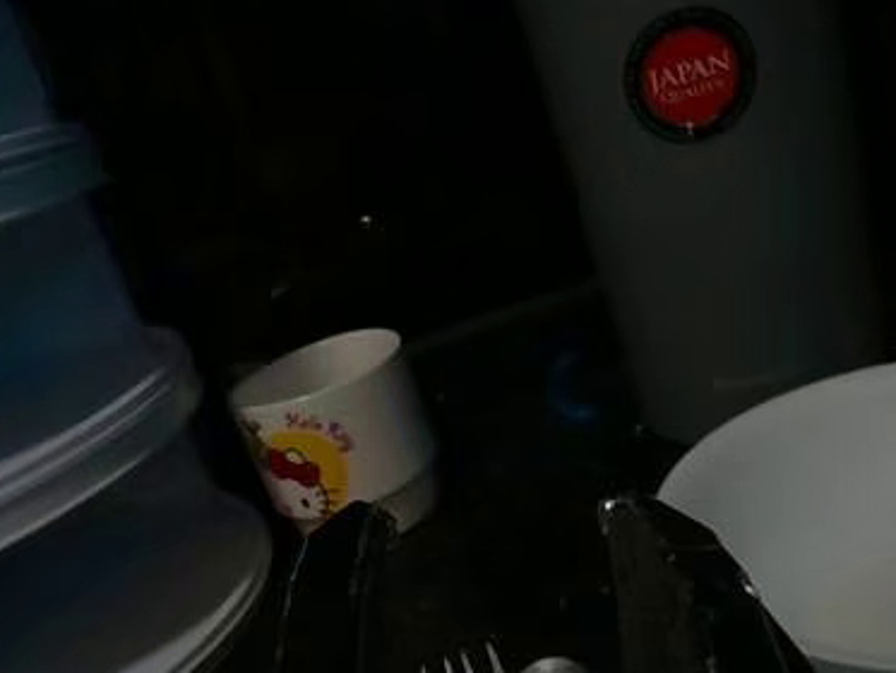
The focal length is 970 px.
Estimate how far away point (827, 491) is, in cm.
32.3
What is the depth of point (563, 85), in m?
0.401
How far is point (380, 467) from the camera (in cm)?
43.4
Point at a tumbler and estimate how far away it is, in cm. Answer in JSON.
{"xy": [717, 118], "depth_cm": 36.6}
